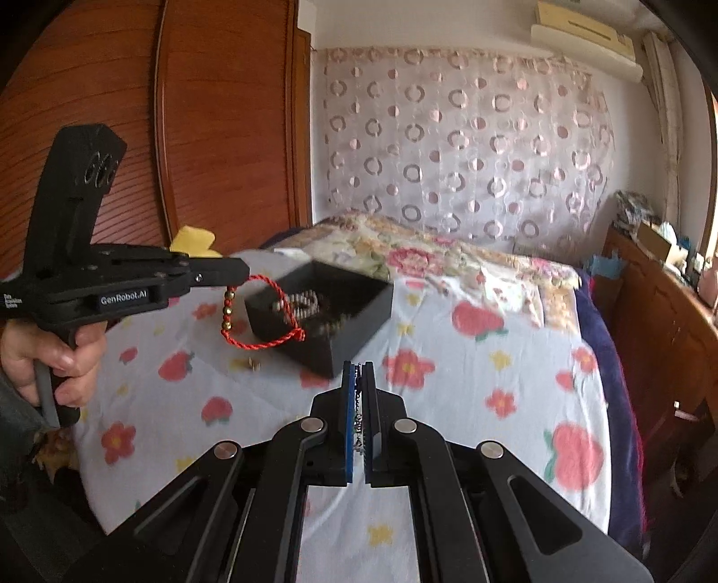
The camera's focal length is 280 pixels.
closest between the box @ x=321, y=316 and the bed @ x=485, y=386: The bed
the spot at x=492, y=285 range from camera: 98cm
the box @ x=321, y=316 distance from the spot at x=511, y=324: 26cm
